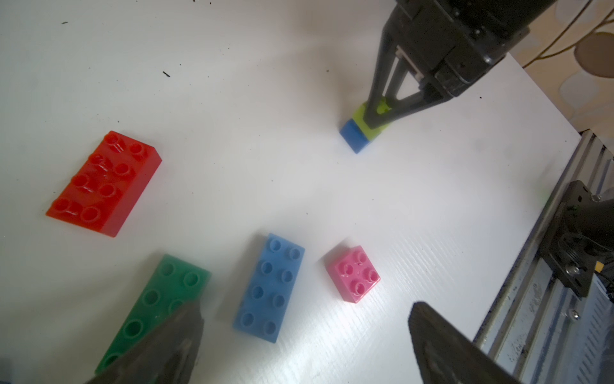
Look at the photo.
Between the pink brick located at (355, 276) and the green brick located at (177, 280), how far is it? 0.129 meters
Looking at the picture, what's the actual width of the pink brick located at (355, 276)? 0.035 meters
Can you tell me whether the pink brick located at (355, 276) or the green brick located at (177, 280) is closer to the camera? the green brick
